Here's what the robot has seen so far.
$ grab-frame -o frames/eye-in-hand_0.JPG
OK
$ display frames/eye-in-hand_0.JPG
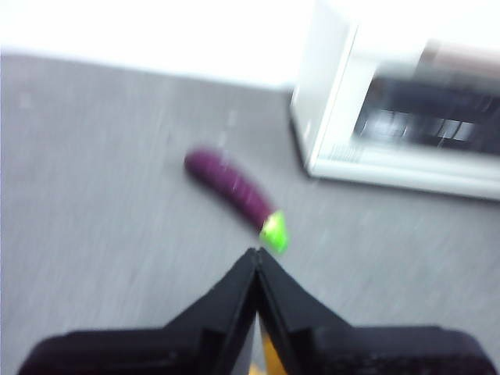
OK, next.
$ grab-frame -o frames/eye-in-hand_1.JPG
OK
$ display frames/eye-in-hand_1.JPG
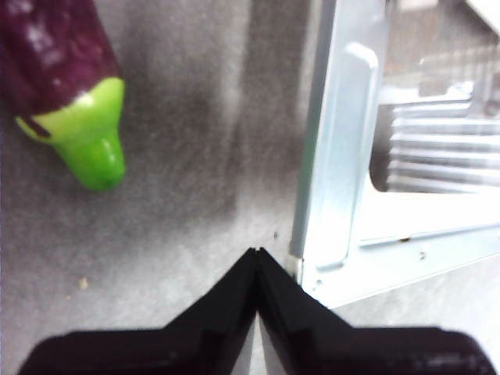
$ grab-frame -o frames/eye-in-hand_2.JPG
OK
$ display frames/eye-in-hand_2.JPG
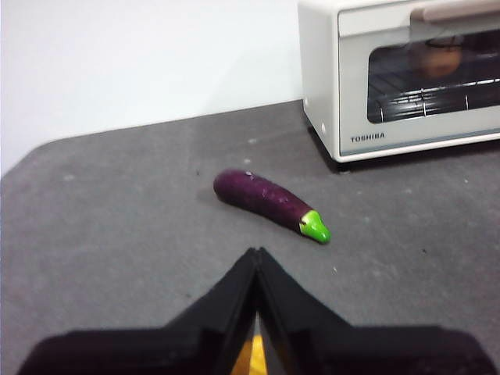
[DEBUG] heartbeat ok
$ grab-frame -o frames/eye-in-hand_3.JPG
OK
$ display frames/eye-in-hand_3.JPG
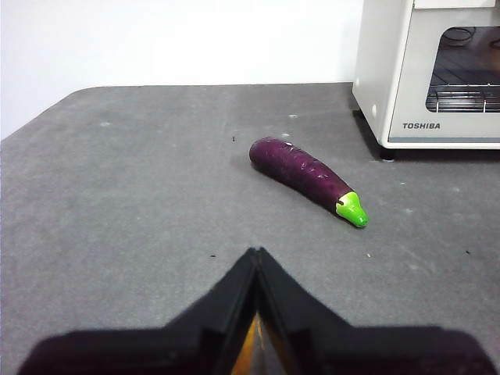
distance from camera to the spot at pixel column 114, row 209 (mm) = 366
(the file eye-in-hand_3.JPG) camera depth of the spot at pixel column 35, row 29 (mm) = 675
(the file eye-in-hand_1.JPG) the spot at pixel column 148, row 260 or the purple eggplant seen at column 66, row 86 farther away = spot at pixel column 148, row 260
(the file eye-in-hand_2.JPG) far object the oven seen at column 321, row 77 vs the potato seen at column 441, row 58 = oven
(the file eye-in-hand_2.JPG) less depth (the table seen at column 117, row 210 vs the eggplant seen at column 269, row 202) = eggplant
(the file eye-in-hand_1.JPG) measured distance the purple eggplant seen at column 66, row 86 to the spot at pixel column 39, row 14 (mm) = 15
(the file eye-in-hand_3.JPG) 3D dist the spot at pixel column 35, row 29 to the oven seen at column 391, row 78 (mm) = 660
